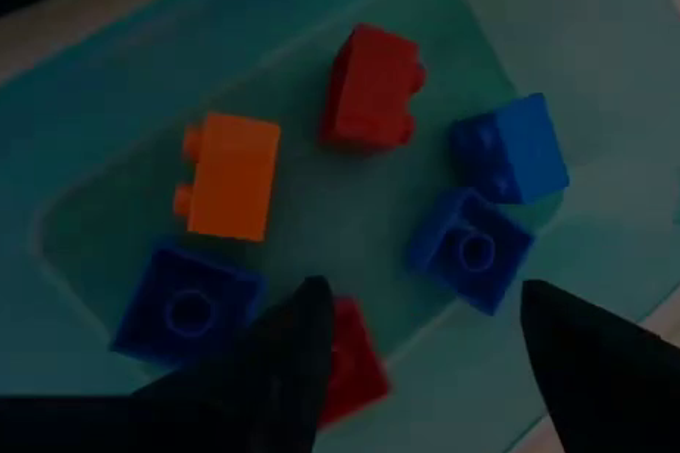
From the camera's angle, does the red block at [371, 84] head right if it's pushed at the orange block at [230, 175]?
no
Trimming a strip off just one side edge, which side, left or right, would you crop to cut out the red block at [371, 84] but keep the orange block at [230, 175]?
right
